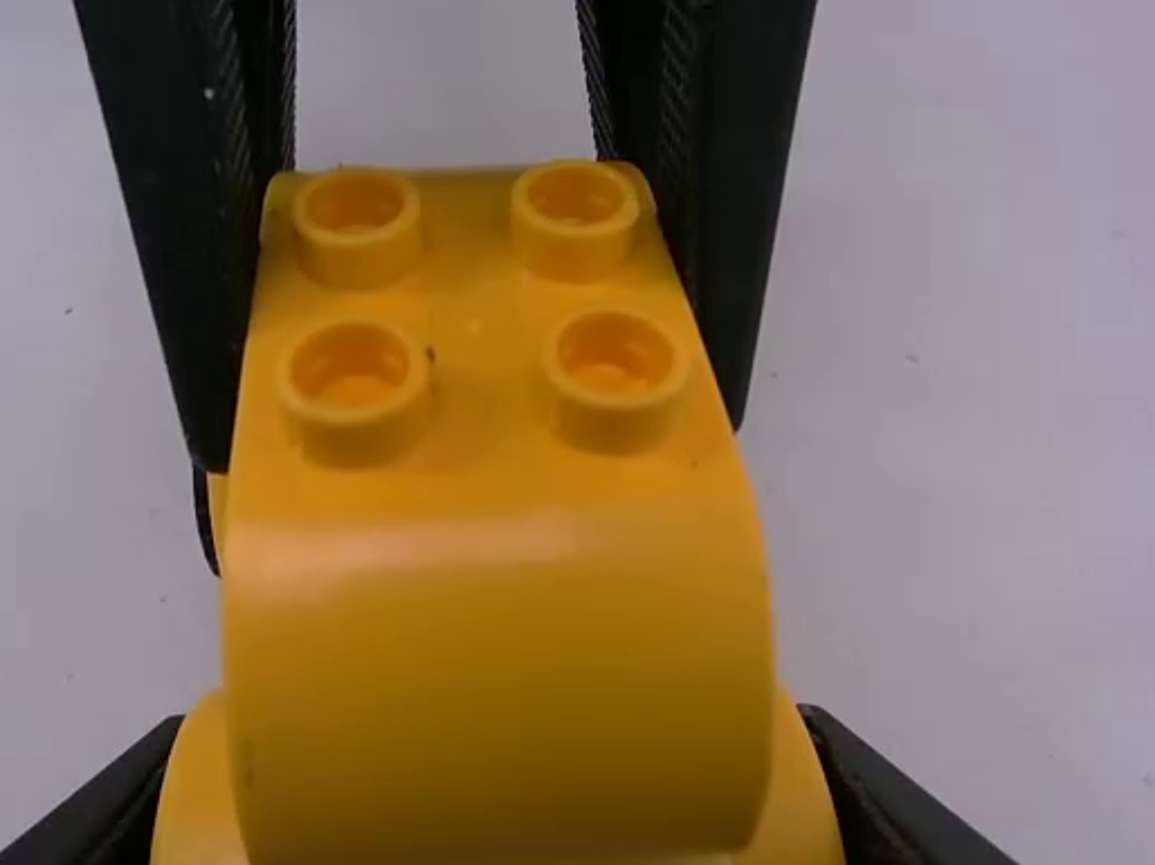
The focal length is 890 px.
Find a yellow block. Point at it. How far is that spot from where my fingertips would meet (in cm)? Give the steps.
Where the fingertips would meet: pixel (492, 764), depth ≈ 9.5 cm
Yellow block: pixel (499, 650), depth ≈ 5.4 cm
Forward = object depth − fingertip depth = 5.4 − 9.5 = -4.1 cm
Right of the fingertips ≈ 0.0 cm
Down from the fingertips ≈ -2.2 cm
Distance = √(forward² + right² + down²) = √((-4.1)² + 0.0² + (-2.2)²) = 4.7 cm
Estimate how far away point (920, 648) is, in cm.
11.5
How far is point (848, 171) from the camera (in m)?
0.176
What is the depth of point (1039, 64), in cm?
20.0
